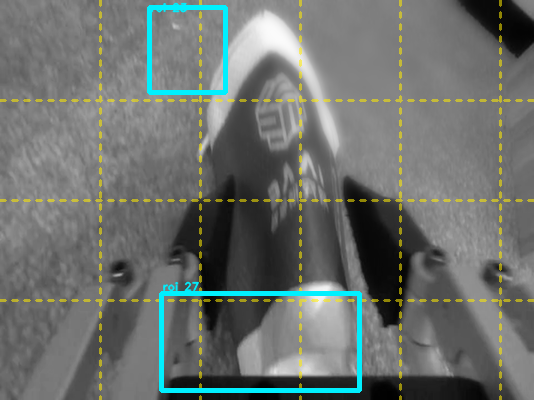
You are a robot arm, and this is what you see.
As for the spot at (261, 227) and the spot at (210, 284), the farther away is the spot at (261, 227).
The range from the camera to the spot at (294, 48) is 5.5 in.
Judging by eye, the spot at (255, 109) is 5.2 in from the camera.
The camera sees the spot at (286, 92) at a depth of 4.9 in.
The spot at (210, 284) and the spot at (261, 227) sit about 1.7 in from each other.
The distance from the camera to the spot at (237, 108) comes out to 5.6 in.
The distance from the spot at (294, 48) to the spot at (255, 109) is 1.3 in.
